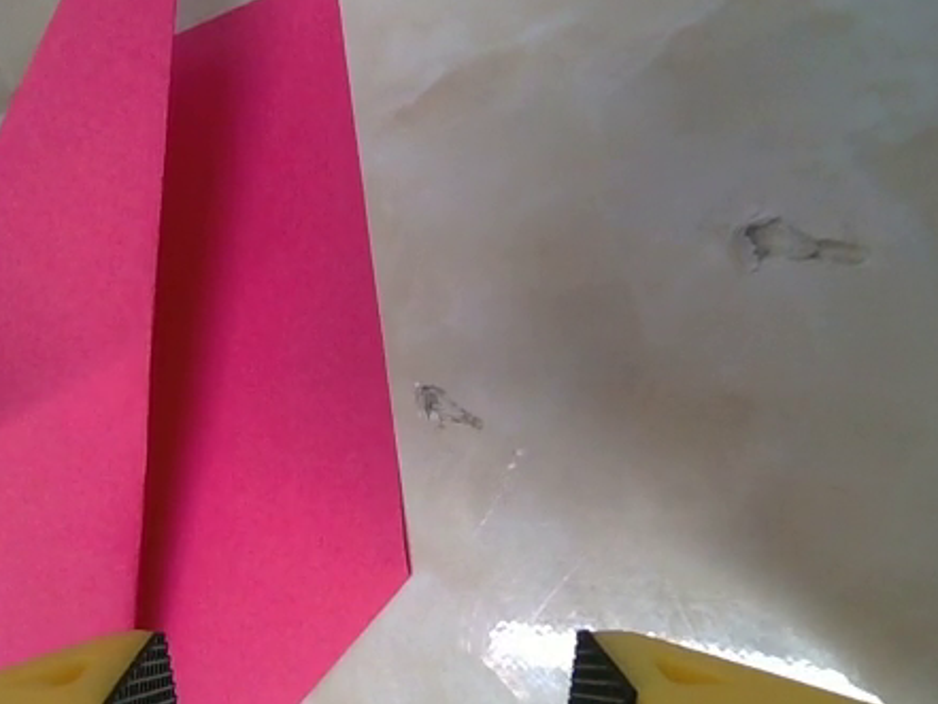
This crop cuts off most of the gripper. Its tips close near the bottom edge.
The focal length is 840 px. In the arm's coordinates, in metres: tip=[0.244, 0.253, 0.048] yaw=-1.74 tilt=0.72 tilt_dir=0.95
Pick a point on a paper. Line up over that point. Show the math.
Paper: pixel (213, 485)
Going straight down, the gripper lands at: (534, 563)
Offset right in the image ≈ -0.065 m
Offset up in the image ≈ 0.000 m
Image right, in the arm's axes = (cos(yaw), sin(yaw)) = (cos(-1.74), sin(-1.74)) = (-0.168, -0.986)
Image up, in the arm's axes = (-sin(yaw), cos(yaw)) = (0.986, -0.168)
Move = offset right · image right + offset up · image up = -0.065 · (-0.168, -0.986) + 0.000 · (0.986, -0.168) = (0.011, 0.064) m
Target = tip + move = (0.244, 0.253) + (0.011, 0.064) = (0.255, 0.317) m
Distance to move = √(0.011² + 0.064²) = 0.065 m
Already lined up (within 0.02 m)? 0.065 ≥ 0.02, so no
